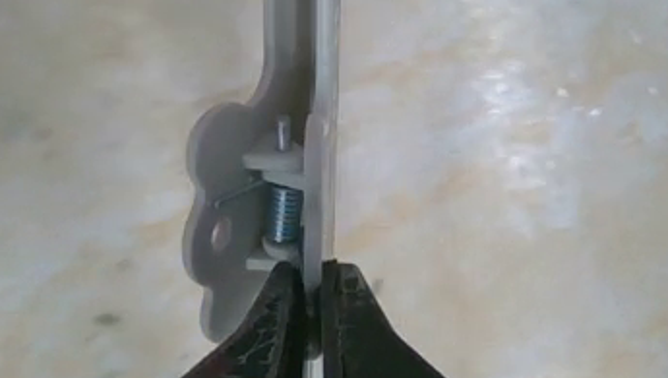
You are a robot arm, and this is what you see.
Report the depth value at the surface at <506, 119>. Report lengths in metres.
0.245m
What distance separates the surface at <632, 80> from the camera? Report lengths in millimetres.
243mm
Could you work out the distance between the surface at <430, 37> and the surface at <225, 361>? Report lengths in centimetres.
15.5cm
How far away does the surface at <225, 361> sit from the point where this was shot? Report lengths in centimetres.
9.7cm
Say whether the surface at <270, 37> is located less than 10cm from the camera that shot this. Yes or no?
no
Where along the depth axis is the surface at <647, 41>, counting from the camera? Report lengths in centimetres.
23.8cm
